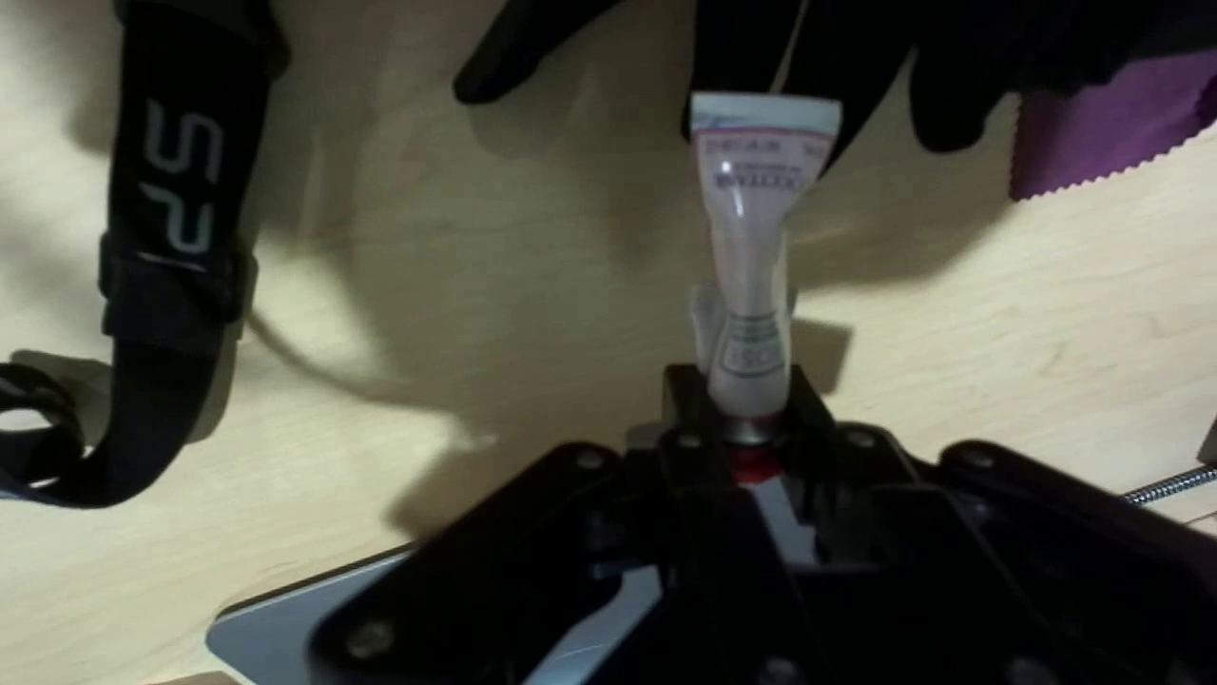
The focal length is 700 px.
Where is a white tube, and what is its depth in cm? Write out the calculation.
Location: (763, 134)
Endpoints: (754, 419), (766, 95)
Size in the image = sqrt((766 - 754)^2 + (419 - 95)^2) = 324 px
Actual size ≈ 7.0 cm
Distance from the camera = focal length * actual size / size in the image = 700 * 7.0 / 324 = 15.1 cm
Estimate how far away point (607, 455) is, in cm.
12.4
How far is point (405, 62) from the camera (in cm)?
16.5
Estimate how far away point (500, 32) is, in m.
0.152
